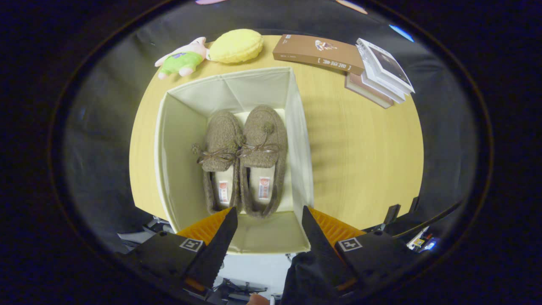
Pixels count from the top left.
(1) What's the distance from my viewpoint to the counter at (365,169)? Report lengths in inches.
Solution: About 12.0 in.
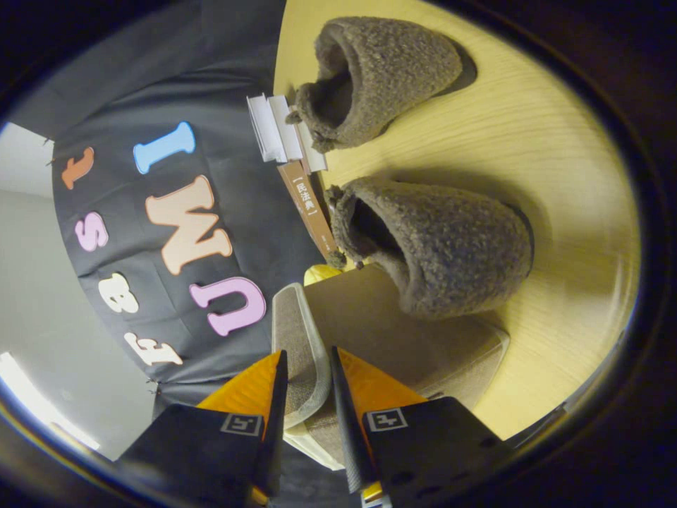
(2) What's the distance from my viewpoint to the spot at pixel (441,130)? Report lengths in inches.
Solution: About 5.3 in.
